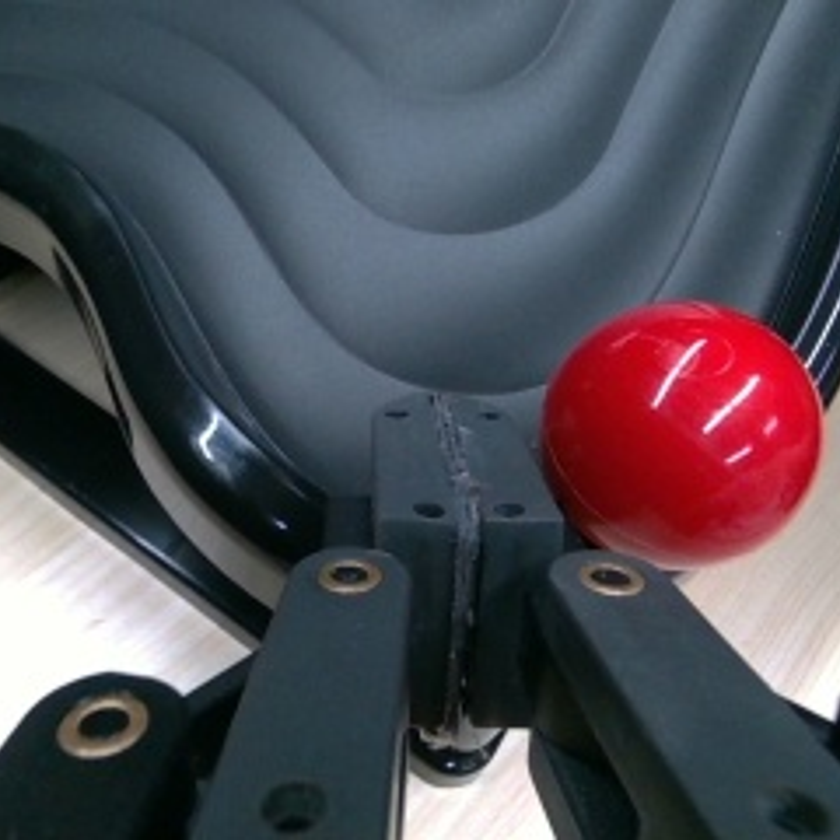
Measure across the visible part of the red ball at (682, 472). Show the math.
True size ~ 3.8 cm
Edge pixels: (682, 302), (682, 565)
Size in the image = 565 - 302 = 263 px
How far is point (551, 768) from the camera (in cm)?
7.3
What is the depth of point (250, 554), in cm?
10.6
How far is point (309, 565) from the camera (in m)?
0.073
